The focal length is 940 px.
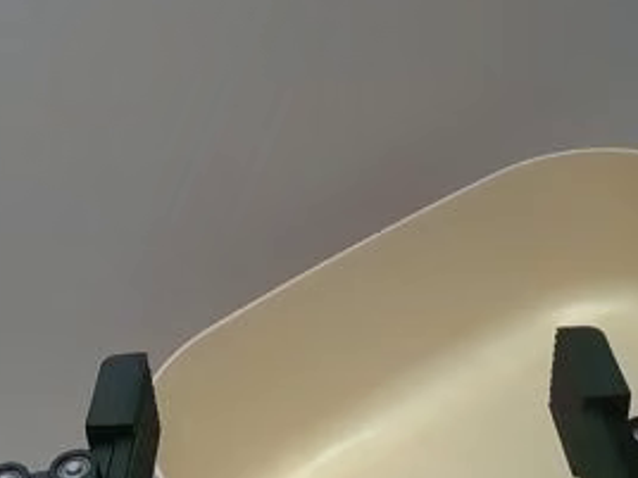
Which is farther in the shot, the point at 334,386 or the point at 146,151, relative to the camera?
the point at 334,386

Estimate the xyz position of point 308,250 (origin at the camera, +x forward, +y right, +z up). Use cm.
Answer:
(41.7, -0.5, -0.5)

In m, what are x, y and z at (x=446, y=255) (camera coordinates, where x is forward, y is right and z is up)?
(0.418, 0.056, -0.007)

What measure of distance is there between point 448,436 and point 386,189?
112 mm

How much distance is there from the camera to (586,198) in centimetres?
42.8

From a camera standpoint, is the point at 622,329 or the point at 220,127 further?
the point at 622,329

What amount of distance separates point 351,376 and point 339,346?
0.59 inches

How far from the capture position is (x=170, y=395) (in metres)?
0.36

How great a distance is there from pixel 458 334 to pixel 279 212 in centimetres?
9.9

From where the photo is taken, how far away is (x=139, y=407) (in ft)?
0.56

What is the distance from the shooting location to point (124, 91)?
0.36m

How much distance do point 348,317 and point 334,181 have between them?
2.35 inches

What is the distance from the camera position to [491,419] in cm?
39.6

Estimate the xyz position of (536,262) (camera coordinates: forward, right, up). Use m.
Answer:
(0.438, 0.101, -0.011)

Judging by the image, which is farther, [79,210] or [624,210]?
[624,210]

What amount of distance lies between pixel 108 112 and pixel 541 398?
21.3 cm

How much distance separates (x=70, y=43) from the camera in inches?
13.46

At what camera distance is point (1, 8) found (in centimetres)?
32.7

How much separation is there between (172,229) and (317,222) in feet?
0.22

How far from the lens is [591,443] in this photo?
0.546 ft

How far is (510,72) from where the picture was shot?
442 millimetres
